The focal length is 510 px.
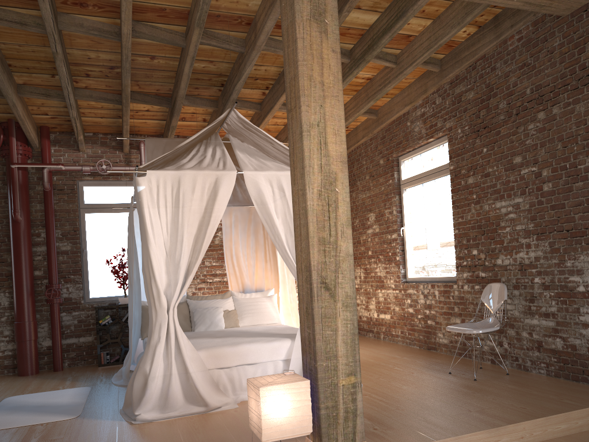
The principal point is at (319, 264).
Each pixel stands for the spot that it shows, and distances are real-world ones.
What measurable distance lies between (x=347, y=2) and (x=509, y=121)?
202cm

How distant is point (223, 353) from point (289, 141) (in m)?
2.22

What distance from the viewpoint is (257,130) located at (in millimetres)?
4777

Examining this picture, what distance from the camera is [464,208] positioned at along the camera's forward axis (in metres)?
5.81

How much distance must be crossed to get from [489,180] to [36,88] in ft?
17.0

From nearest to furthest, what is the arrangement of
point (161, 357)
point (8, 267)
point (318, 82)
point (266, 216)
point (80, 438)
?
point (318, 82), point (80, 438), point (161, 357), point (266, 216), point (8, 267)

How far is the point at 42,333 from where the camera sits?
7111 millimetres

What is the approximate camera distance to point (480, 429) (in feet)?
11.2

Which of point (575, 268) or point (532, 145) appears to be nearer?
point (575, 268)

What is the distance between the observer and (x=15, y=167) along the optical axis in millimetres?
6650

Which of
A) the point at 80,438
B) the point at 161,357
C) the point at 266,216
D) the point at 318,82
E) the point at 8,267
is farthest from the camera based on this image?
the point at 8,267

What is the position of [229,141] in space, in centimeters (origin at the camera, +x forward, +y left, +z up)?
(562, 101, 136)

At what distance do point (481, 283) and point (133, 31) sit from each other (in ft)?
14.2

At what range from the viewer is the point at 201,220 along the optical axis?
14.9 ft

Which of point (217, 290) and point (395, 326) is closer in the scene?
point (395, 326)

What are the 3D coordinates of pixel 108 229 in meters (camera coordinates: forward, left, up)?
(7.55, 3.14, 0.52)

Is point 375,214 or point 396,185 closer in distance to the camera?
point 396,185

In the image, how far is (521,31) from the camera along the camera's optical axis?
15.9ft

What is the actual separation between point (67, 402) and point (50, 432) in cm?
105

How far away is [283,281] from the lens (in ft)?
21.5

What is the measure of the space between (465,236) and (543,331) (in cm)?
146

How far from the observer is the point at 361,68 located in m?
5.45

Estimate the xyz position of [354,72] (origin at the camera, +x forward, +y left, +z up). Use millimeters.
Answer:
(5528, -371, 2092)
